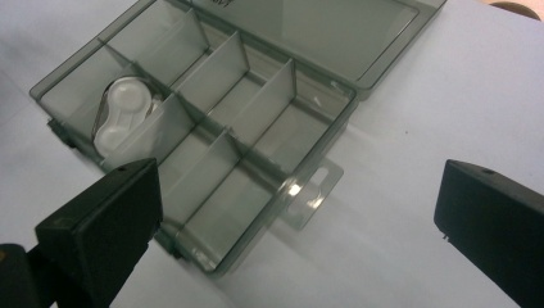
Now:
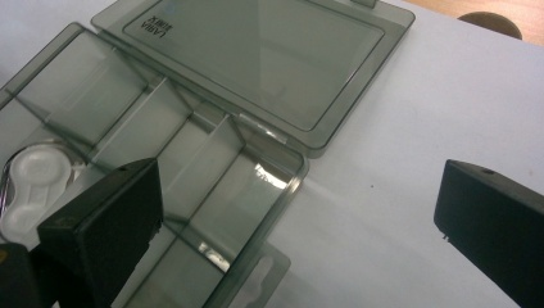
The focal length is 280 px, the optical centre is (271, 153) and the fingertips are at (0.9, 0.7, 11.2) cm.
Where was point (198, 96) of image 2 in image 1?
[262, 48]
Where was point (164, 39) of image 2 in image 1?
[227, 8]
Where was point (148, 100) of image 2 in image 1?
[213, 55]
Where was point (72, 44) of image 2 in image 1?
[150, 7]
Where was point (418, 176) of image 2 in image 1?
[446, 126]
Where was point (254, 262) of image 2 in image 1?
[313, 170]
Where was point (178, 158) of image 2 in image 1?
[236, 105]
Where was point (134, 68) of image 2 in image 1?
[202, 30]
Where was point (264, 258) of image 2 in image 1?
[321, 168]
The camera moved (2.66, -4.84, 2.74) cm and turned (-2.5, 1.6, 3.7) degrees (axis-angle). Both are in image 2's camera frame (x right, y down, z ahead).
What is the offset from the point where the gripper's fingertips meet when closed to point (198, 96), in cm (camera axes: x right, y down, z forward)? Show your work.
Same point in image 1: (262, 48)
Lens distortion: small
With the camera's turn undone = (262, 48) rotated by (2.5, -1.6, -3.7) degrees = (247, 35)
Shift in y = 35 - 96 = -61 px
Pixels from centre = 35 - 153 = -118 px
Depth = (focal length × move down - pixels from centre × move ahead) / shift = (280 × (-4.84) - (-118) × 2.74) / (-61) = (-1355.2 - (-323.32)) / (-61) = -1031.88 / (-61) = 16.9 cm
Right of the camera = (x - centre x) × depth / focal length = (198 - 271) × 16.9 / 280 = -4.4 cm
Down from the camera = (y - centre y) × depth / focal length = (96 - 153) × 16.9 / 280 = -3.4 cm
Offset = (right, down, depth) - fingertips = (-4.4, -3.4, 16.9) - (0.9, 0.7, 11.2) = (-5.3, -4.1, 5.7) cm
Would closing now pinch that exact spot? no
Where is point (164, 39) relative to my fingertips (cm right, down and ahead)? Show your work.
Same point in image 1: (227, 8)
Lens distortion: small
With the camera's turn undone = (227, 8) rotated by (2.5, -1.6, -3.7) degrees = (208, -5)
Shift in x = 208 - 164 = 44 px
Pixels from centre = 208 - 271 = -63 px
Depth = (focal length × move right - pixels from centre × move ahead) / shift = (280 × 2.66 - (-63) × 2.74) / 44 = (744.8 - (-172.62)) / 44 = 917.42 / 44 = 20.9 cm
Right of the camera = (x - centre x) × depth / focal length = (164 - 271) × 20.9 / 280 = -8.0 cm
Down from the camera = (y - centre y) × depth / focal length = (39 - 153) × 20.9 / 280 = -8.5 cm
Offset = (right, down, depth) - fingertips = (-8.0, -8.5, 20.9) - (0.9, 0.7, 11.2) = (-8.9, -9.2, 9.7) cm
Would closing now pinch that exact spot? no
